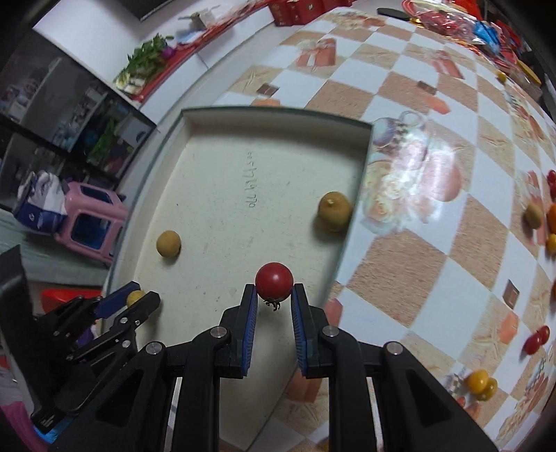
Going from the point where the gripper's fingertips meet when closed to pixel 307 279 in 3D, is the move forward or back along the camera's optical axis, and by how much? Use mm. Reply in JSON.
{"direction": "forward", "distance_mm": 29}

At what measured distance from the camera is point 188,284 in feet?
0.61

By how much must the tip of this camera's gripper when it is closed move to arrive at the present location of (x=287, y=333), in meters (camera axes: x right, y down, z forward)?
(0.010, 0.038, 0.024)

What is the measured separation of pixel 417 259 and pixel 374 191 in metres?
0.07

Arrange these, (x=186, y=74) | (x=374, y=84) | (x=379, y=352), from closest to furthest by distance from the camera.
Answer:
(x=379, y=352) < (x=374, y=84) < (x=186, y=74)

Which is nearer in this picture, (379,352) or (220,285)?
(379,352)

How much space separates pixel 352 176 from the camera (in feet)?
0.54

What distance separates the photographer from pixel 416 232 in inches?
5.55

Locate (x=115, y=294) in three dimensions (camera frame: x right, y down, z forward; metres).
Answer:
(-0.154, 0.056, 0.162)

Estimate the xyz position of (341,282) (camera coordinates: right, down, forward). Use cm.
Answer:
(5.2, 3.4, 15.3)

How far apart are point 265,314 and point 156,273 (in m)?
0.13

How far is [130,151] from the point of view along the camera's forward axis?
43.46 inches

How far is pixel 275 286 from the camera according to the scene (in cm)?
11.0

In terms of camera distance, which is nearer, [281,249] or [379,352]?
[379,352]

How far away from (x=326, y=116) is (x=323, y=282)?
13.3 cm

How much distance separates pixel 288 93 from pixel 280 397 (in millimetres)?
310

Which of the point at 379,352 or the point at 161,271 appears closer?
the point at 379,352

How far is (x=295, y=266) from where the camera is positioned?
6.40 inches

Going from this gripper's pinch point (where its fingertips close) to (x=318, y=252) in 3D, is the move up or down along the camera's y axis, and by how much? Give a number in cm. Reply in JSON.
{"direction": "up", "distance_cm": 2.5}

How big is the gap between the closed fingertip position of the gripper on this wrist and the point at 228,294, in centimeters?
5.9

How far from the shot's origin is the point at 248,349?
7.4 cm

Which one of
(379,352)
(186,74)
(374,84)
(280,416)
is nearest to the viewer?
(379,352)

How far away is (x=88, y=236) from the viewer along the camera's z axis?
905 mm

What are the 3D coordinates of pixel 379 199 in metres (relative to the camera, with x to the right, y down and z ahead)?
(0.087, -0.030, 0.156)

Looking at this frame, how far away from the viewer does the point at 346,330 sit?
14.3cm

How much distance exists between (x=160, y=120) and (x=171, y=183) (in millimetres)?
1325
